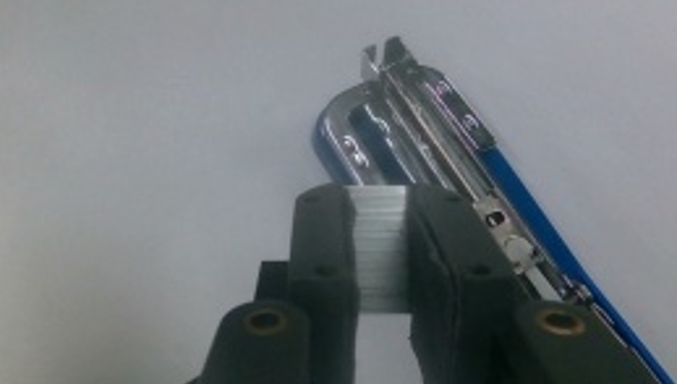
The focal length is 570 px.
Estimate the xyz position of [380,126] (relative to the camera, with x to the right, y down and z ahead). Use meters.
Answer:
(0.014, -0.023, 0.198)

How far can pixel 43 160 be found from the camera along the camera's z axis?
22.4 cm

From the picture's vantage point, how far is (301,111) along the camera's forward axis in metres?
0.232

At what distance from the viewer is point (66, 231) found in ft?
0.684

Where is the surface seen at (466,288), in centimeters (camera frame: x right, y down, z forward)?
(1.7, 1.3, 7.4)

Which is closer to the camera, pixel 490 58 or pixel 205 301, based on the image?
pixel 205 301

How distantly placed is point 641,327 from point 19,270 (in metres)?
0.216

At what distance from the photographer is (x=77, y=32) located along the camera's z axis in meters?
0.256

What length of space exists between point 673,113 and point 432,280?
0.626 ft

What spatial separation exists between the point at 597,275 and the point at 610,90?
0.082 metres

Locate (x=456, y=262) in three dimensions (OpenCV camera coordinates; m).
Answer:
(0.016, 0.010, 0.078)

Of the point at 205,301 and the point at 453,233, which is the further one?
the point at 205,301

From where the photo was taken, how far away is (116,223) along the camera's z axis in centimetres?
21.0

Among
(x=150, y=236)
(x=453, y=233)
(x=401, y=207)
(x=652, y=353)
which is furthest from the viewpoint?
(x=150, y=236)

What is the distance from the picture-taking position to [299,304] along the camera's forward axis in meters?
0.075

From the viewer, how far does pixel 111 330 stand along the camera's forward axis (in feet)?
0.625

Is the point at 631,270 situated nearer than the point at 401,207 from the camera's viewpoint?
No

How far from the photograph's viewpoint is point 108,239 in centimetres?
20.7

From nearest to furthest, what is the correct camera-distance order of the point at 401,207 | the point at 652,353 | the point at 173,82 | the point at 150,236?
the point at 401,207 → the point at 652,353 → the point at 150,236 → the point at 173,82

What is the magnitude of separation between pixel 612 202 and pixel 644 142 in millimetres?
31

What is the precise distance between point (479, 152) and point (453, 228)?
11.9cm

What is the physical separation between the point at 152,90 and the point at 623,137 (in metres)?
0.191

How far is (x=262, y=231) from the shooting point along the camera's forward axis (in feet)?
0.678
